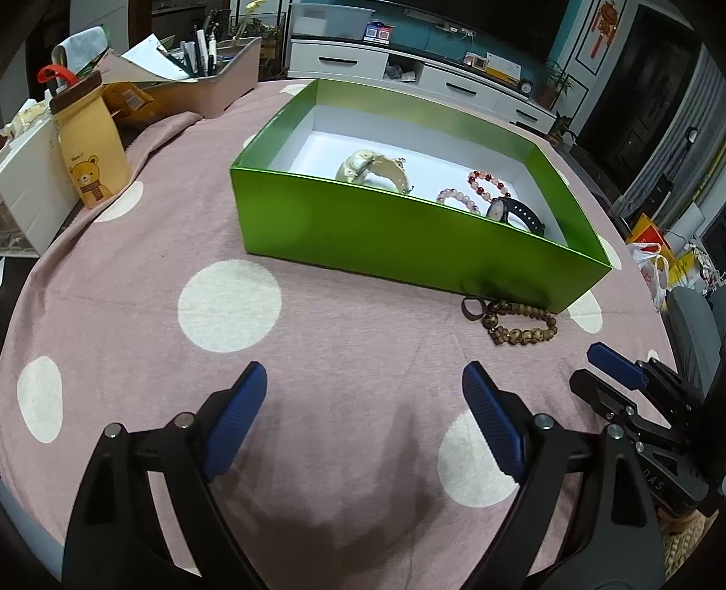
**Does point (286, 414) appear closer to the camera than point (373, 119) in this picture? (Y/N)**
Y

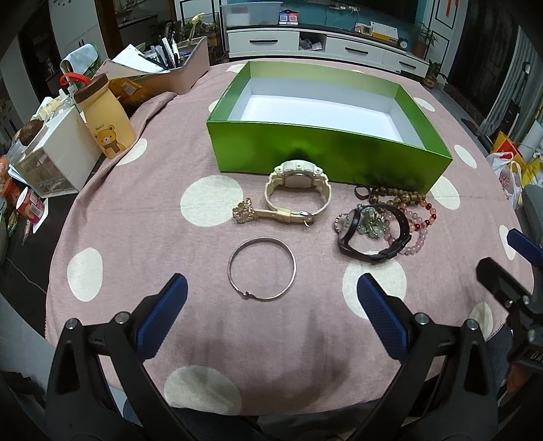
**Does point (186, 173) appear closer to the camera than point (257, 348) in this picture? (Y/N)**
N

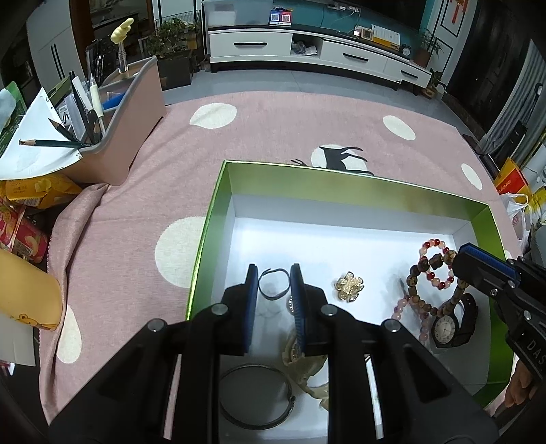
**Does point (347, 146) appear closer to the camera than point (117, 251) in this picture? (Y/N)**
N

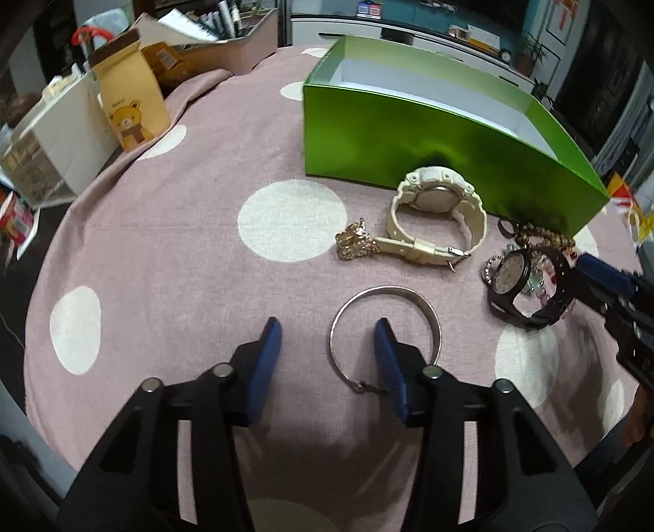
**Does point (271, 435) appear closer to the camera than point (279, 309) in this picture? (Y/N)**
Y

